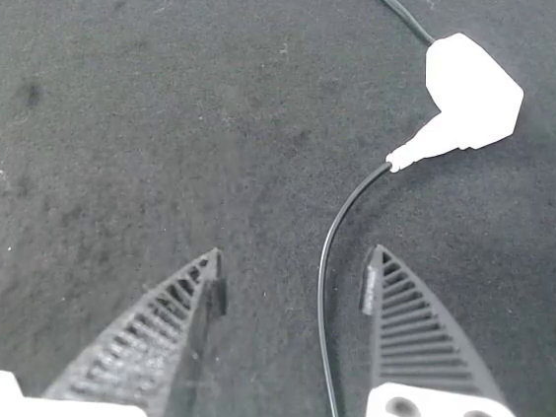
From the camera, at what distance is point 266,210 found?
212 mm

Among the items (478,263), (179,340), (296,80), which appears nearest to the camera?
(179,340)

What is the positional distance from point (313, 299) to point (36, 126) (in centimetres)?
19.5

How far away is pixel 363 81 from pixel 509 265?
0.11m

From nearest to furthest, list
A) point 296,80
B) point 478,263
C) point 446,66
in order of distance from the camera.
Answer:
point 478,263 < point 446,66 < point 296,80

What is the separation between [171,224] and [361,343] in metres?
0.10

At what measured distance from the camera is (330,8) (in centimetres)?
26.1

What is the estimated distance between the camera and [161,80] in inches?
10.28

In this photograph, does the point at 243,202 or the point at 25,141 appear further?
the point at 25,141

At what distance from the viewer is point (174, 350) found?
0.09 metres

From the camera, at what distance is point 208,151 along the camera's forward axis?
233 millimetres

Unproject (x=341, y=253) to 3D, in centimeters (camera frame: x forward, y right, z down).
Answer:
(19.6, 2.8, 2.0)

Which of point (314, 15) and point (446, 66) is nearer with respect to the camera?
point (446, 66)

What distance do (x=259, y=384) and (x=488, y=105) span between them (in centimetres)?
14.8

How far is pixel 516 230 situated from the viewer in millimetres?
187

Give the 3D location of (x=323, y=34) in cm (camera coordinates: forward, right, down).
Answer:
(25.3, 2.6, -9.8)

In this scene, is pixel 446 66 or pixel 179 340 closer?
pixel 179 340

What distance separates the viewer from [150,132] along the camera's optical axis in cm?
24.6

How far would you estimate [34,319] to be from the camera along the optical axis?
8.20 inches

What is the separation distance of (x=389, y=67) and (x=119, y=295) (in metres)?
0.18

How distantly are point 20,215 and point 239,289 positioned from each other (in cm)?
13.1

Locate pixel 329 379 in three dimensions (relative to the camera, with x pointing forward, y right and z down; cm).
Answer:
(17.4, 2.0, 6.6)

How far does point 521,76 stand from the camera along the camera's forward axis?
8.59 inches
